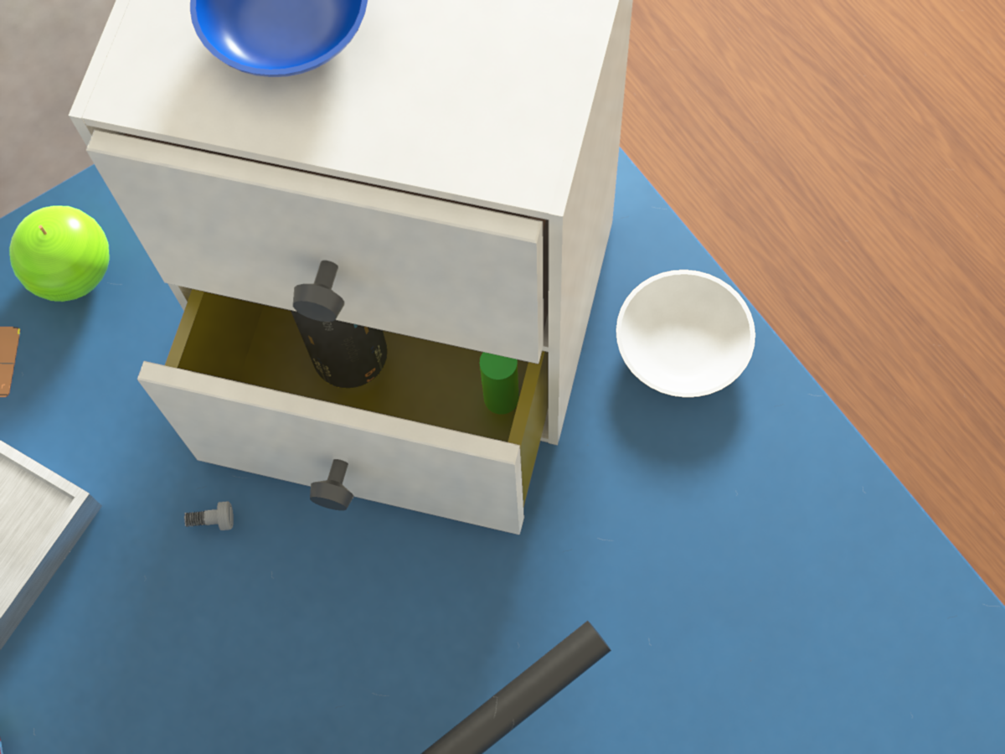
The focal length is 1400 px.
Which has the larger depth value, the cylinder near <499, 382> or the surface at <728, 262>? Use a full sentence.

Between the cylinder near <499, 382> and the surface at <728, 262>, the more distant from the lens is the surface at <728, 262>.

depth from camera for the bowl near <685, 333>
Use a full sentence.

In this image, the depth of the bowl near <685, 333> is roughly 0.988 m.

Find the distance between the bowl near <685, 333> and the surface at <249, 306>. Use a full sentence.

The bowl near <685, 333> and the surface at <249, 306> sit about 0.306 m from each other.

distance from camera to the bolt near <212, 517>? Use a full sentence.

The bolt near <212, 517> sits 0.939 m from the camera.

